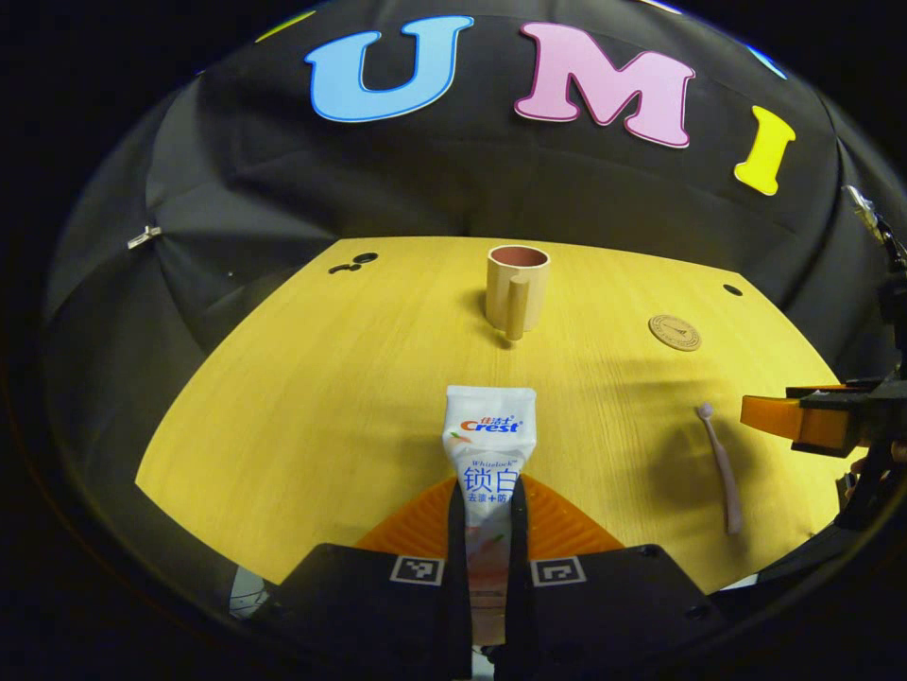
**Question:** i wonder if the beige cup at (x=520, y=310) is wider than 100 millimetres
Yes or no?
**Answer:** No.

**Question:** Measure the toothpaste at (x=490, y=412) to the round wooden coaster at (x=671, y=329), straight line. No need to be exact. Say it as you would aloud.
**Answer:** Three hundred eighty-five millimetres.

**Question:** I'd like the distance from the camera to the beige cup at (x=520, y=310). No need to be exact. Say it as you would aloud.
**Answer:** Three hundred thirty-one millimetres.

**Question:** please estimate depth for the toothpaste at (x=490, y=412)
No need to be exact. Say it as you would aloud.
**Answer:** One hundred forty-seven millimetres.

